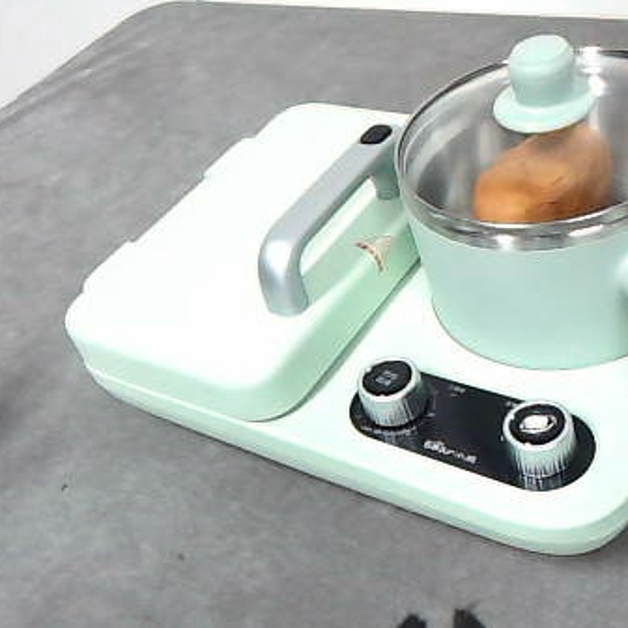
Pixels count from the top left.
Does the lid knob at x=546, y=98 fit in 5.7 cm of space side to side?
yes
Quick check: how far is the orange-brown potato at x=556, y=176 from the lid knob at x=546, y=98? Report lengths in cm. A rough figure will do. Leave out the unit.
4
